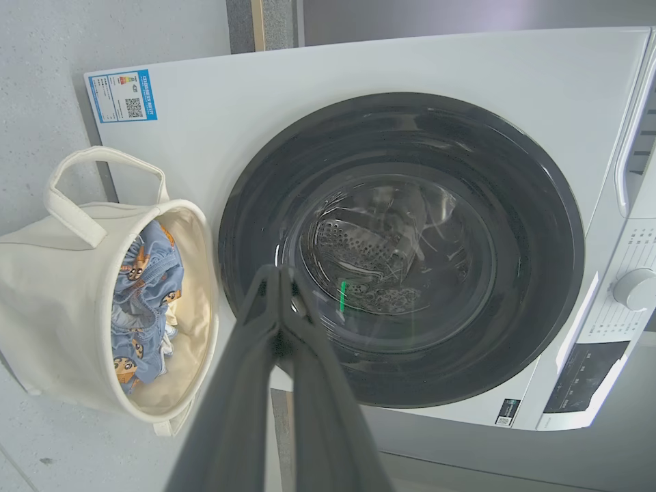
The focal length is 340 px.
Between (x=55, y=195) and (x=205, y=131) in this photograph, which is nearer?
(x=55, y=195)

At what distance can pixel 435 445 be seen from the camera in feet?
5.188

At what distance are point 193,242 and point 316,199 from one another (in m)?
0.200

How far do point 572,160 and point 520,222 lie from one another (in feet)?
0.295

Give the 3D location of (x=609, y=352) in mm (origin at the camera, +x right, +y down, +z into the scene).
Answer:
(431, 163, 553)

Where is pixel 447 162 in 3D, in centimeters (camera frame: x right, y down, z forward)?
(14.2, -10.0, 41.6)

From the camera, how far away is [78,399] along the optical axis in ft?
1.180

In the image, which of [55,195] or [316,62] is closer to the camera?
[55,195]

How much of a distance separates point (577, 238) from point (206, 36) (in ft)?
2.582

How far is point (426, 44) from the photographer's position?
1.188 ft

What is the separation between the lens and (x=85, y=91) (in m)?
0.441

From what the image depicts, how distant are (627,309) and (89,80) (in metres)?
0.827

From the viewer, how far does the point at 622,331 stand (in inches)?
21.03

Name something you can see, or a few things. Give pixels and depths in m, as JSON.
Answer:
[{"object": "basket", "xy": [31, 307], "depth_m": 0.296}, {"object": "white dial", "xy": [639, 288], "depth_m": 0.475}, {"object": "door", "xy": [400, 247], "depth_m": 0.527}]

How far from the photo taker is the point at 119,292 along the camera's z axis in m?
0.366

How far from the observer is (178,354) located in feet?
1.692

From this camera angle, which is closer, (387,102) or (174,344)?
(387,102)

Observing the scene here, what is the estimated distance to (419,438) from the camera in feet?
5.188
